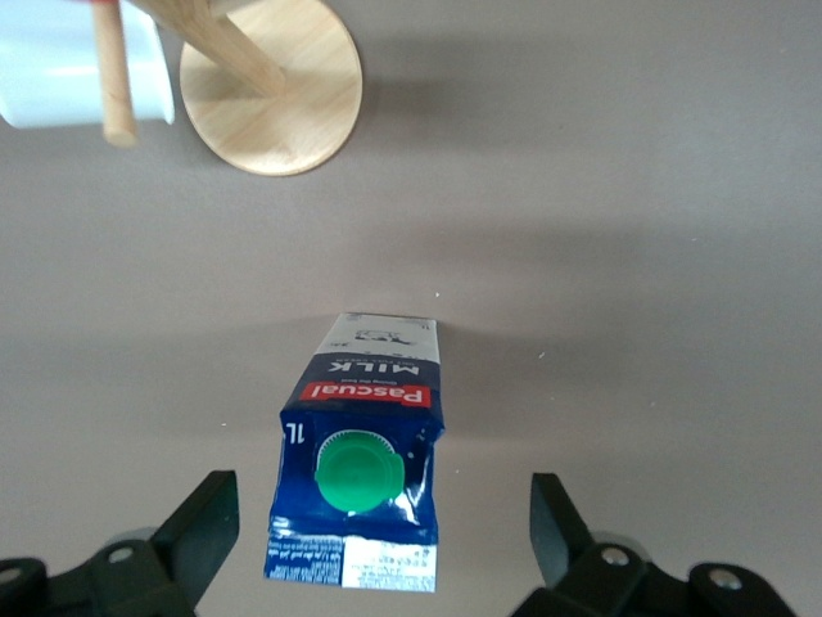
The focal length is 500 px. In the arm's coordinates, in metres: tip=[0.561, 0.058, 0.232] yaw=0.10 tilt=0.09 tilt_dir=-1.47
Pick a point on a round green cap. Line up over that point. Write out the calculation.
Round green cap: pixel (361, 472)
Spot straight below the gripper: (389, 454)
Error right in the picture ~ -0.012 m
Error up in the picture ~ -0.006 m
Picture right, in the arm's axes = (cos(yaw), sin(yaw)) = (cos(0.10), sin(0.10)) = (0.995, 0.100)
Picture up, in the arm's axes = (-sin(yaw), cos(yaw)) = (-0.100, 0.995)
Move = error right * picture right + error up * picture up = -0.012 * (0.995, 0.100) + (-0.006) * (-0.100, 0.995) = (-0.011, -0.007) m
Target = tip + move = (0.561, 0.058) + (-0.011, -0.007) = (0.550, 0.051) m
Length of the move = sqrt((-0.011)**2 + (-0.007)**2) = 0.013 m
Already lined up (within 0.02 m)? 0.013 < 0.02, so yes
